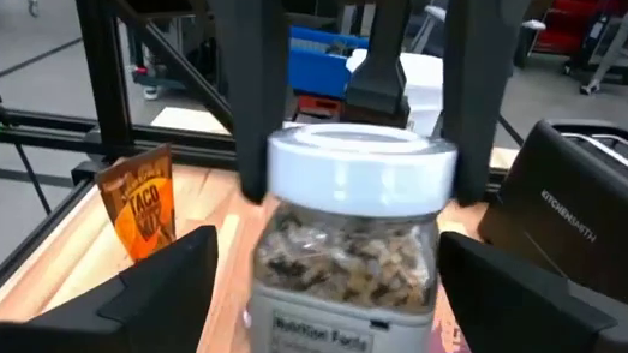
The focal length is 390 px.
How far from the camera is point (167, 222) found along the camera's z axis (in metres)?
0.404

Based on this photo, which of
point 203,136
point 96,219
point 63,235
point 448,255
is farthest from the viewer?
point 203,136

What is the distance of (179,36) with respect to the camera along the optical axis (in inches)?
91.75

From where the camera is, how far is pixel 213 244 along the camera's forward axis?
9.8 centimetres

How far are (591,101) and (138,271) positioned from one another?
411.5 centimetres

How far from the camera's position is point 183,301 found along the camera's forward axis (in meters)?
0.079

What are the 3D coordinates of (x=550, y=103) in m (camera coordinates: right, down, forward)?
(1.903, -0.586, 3.219)

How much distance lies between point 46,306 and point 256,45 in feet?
1.227

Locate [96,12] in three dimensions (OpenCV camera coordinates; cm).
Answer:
(-26.1, -19.6, 45.0)

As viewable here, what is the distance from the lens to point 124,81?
51.2cm

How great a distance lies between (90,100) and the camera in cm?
239.7

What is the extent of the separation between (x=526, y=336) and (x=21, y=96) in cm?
300.8

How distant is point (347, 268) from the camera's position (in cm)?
7.8

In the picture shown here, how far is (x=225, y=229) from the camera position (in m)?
0.460

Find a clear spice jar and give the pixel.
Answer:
(346, 259)

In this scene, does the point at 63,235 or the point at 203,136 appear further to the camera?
the point at 203,136

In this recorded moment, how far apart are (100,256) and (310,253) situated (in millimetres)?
400

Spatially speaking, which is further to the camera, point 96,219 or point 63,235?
point 96,219
